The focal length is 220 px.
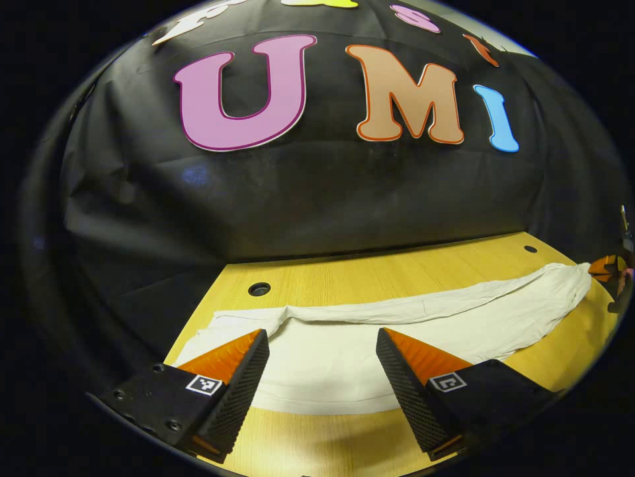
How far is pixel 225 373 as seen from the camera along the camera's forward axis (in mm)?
75

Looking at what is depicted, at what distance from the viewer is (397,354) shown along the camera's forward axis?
9.3 cm

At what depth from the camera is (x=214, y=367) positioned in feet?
0.26

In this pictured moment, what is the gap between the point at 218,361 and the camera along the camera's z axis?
0.279ft

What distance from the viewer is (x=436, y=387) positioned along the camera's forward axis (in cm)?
5.3

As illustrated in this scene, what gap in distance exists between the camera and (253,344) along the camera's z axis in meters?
0.11
